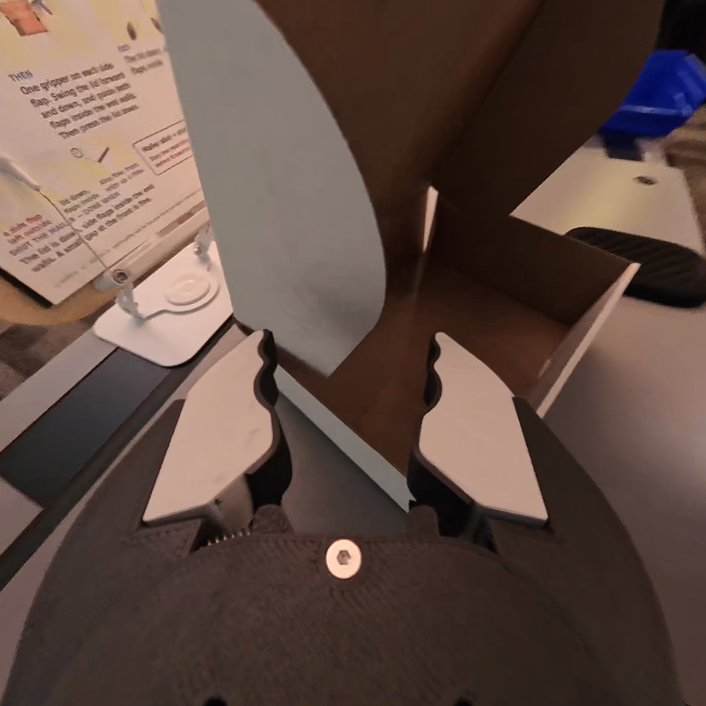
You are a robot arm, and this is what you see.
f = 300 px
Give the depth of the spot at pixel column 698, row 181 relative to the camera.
Estimated at 185.5 centimeters.
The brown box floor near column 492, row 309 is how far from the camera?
Its depth is about 39.6 centimeters.
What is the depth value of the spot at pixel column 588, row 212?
About 51.8 centimeters.
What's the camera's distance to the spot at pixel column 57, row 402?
That's 34.2 centimeters.
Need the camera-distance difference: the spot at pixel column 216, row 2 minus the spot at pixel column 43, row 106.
Depth difference is -14.9 centimeters.
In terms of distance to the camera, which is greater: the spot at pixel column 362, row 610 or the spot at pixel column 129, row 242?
The spot at pixel column 129, row 242 is the more distant one.
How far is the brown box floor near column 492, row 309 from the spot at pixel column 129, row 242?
roughly 40.9 centimeters
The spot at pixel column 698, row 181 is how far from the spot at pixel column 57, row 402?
They're about 313.7 centimeters apart.
